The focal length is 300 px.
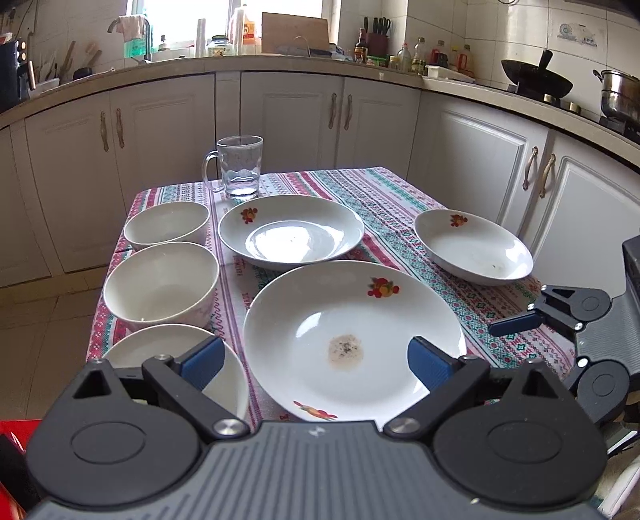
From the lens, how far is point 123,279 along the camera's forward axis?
0.779ft

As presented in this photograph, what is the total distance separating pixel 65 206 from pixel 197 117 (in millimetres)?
607

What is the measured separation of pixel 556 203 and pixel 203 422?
95.7 cm

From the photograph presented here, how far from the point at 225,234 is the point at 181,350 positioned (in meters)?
0.185

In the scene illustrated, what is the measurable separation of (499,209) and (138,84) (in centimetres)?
125.3

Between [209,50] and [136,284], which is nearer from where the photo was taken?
[136,284]

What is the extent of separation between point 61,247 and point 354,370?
1.244m

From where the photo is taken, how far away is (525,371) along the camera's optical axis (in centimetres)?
7.2

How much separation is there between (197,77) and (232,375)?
0.966 meters

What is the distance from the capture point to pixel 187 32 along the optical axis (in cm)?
97.9

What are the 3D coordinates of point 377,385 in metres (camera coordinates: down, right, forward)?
(0.091, 0.047, 0.217)

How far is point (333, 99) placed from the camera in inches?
38.47

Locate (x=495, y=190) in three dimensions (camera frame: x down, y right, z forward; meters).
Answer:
(-0.265, 0.596, 0.847)

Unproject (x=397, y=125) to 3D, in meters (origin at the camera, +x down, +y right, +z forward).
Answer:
(-0.603, 0.338, 1.120)

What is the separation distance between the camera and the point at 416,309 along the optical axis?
27.2 centimetres

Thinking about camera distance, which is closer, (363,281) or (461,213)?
(363,281)

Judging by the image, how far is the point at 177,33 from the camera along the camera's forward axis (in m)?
0.973

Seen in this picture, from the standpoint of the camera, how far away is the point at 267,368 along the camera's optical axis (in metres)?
0.207

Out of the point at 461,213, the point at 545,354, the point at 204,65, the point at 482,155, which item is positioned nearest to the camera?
the point at 545,354

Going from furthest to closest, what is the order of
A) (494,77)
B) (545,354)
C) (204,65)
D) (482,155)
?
(494,77), (482,155), (204,65), (545,354)

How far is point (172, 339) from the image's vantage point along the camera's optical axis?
18.7 centimetres

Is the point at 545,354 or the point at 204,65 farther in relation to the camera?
the point at 204,65

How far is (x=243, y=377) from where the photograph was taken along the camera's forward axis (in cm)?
16.3
